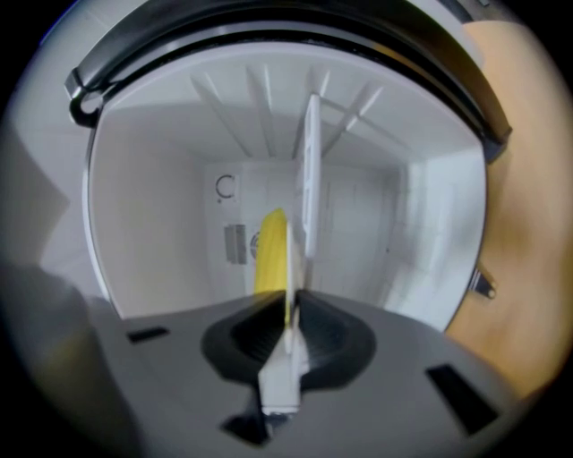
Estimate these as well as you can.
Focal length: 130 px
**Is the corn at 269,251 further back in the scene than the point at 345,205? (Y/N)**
N

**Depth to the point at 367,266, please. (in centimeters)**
28.3cm

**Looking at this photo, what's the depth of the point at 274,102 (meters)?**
0.086m

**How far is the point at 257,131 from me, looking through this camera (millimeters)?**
132mm

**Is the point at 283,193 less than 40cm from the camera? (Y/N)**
Y

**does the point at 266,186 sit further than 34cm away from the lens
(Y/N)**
N

